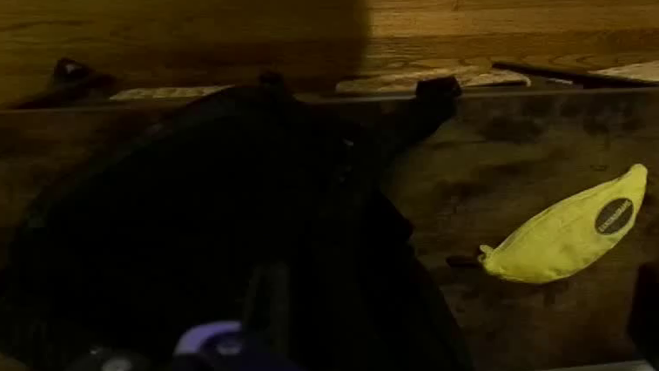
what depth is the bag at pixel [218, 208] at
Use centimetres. 61.4 cm
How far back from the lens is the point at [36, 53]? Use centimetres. 137.8 cm
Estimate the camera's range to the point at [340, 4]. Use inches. 56.4 in
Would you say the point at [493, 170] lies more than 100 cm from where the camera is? no
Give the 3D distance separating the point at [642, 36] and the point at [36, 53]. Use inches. 53.8 in
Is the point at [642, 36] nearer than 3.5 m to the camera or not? yes
